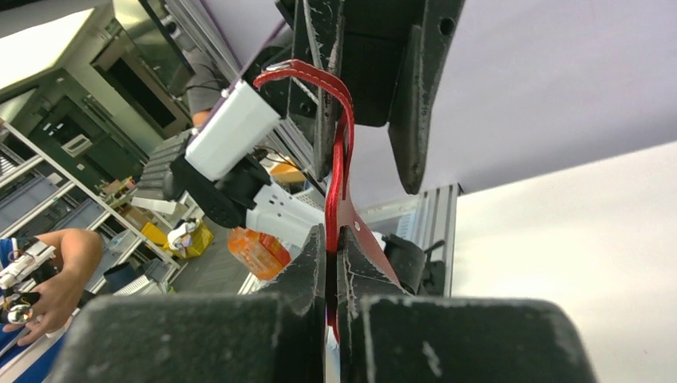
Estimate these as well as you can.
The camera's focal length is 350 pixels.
Out of the spot at pixel (104,140) and the spot at pixel (541,235), which one is the farther away? Tell me briefly.
Answer:
The spot at pixel (104,140) is farther.
Q: distance between the spot at pixel (142,222) and the spot at pixel (100,74)? Tell me briefly.
Answer:
Estimated: 7.3 feet.
Figure out whether the spot at pixel (45,41) or the spot at pixel (100,74) is nearer the camera. Tell me briefly.
Answer:
Going with the spot at pixel (45,41).
Say which is nearer to the lens: the spot at pixel (648,278) or the spot at pixel (142,222). Tell me briefly.
Answer:
Closer: the spot at pixel (648,278)
Along the viewing direction, how far away is the spot at pixel (77,114)? Tell me briefly.
Answer:
I'd estimate 14.7 feet.
